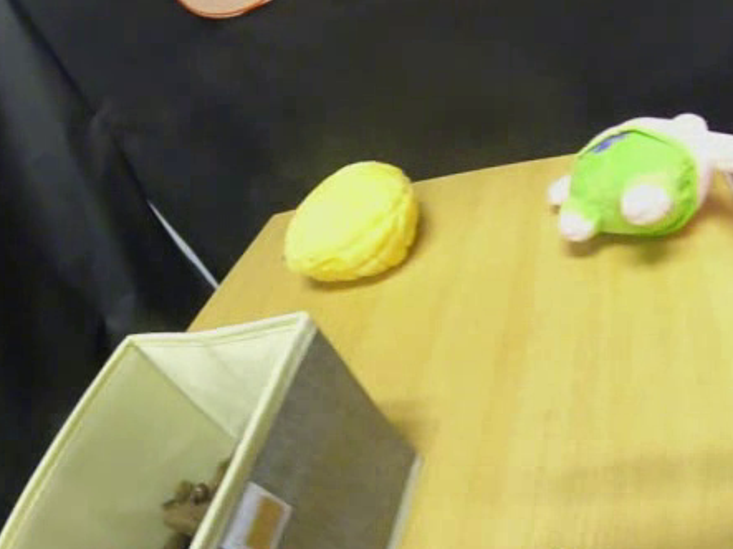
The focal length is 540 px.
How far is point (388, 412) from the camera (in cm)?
46.8
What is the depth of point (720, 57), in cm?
52.5
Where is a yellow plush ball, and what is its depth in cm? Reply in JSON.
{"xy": [351, 219], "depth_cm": 56.9}
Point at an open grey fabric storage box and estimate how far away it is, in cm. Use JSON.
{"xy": [320, 470], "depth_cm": 29.8}
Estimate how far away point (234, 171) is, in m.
0.980
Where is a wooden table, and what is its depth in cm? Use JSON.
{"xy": [619, 387], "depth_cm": 38.8}
